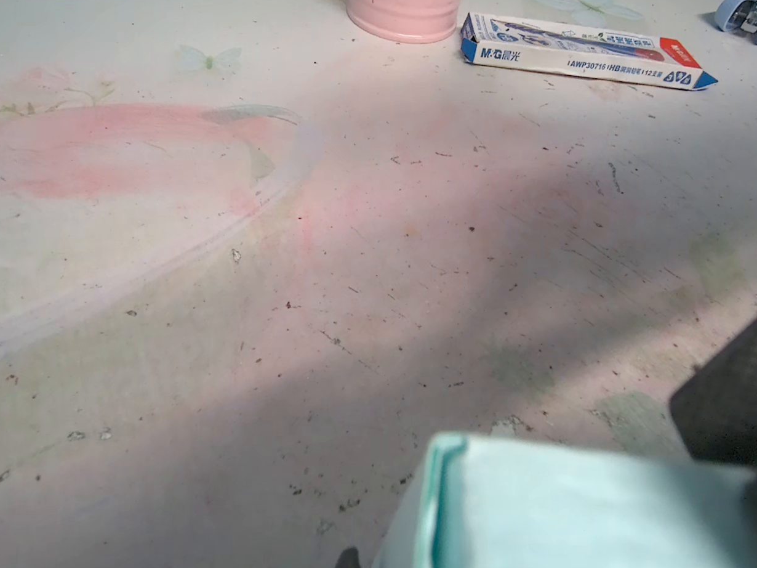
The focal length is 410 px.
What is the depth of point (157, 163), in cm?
22.0
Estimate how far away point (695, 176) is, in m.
0.272
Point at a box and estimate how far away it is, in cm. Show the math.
Position in the image: (502, 40)
Endpoints: (461, 36), (700, 65)
Size in pixels = √((700 - 461)² + (65 - 36)²) = 241 px
True size ≈ 19.2 cm
Distance = focal length × true size / size in pixels = 410 × 19.2 / 241 = 32.7 cm
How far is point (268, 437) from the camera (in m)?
0.148
